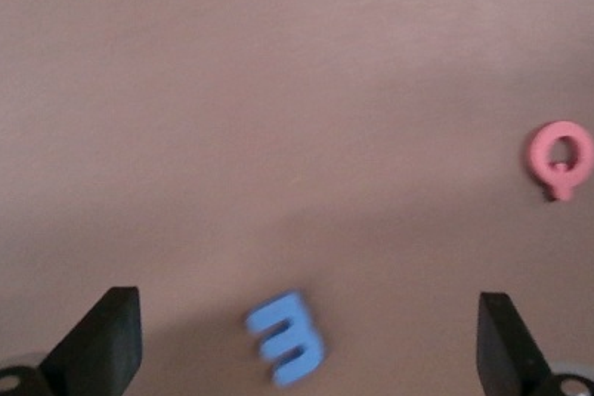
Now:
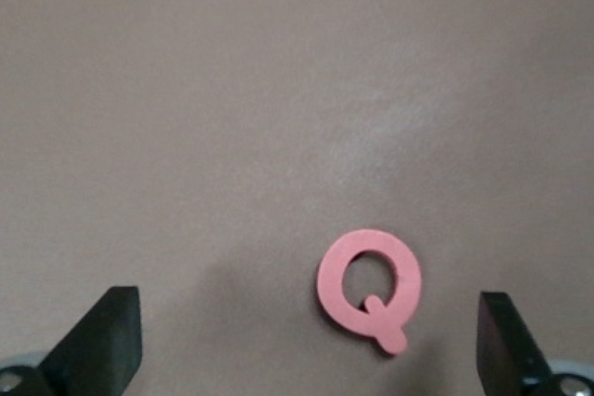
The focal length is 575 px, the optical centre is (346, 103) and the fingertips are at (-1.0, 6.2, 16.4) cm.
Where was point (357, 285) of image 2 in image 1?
[552, 155]
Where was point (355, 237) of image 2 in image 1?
[557, 125]
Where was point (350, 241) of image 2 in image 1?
[554, 128]
